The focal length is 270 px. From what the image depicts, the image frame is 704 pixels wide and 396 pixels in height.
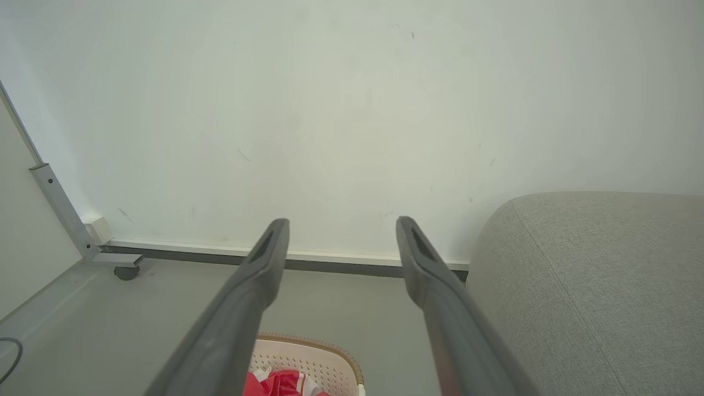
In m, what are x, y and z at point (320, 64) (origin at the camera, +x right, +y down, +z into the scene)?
(-0.064, -0.303, 0.528)

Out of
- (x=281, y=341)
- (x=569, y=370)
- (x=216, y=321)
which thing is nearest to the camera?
(x=216, y=321)

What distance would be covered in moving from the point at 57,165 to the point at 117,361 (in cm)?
61.7

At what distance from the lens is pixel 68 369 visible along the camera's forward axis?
562 mm

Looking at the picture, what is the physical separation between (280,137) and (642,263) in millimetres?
633

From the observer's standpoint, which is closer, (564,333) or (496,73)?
(564,333)

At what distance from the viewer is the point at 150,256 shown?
0.873m

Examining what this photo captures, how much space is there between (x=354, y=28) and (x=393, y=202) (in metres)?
0.361

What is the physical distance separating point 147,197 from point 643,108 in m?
1.176

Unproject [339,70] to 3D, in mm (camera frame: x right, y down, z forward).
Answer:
(-27, -292, 527)

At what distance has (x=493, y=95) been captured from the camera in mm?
505

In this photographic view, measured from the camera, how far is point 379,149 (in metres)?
0.592

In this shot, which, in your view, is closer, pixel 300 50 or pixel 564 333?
pixel 564 333

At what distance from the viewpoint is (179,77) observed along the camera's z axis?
0.583 metres

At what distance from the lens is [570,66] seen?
1.510ft

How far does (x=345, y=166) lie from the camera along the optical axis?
624 millimetres

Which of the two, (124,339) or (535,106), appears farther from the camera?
(124,339)

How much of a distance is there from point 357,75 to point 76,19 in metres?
0.648

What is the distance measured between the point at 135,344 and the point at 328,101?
723mm

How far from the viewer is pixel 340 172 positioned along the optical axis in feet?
2.078

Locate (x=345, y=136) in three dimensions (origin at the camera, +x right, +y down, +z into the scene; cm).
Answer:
(-1.7, -17.9, 59.0)

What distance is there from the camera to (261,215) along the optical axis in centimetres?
73.2

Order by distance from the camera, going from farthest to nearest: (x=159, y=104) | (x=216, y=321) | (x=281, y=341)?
(x=159, y=104), (x=281, y=341), (x=216, y=321)
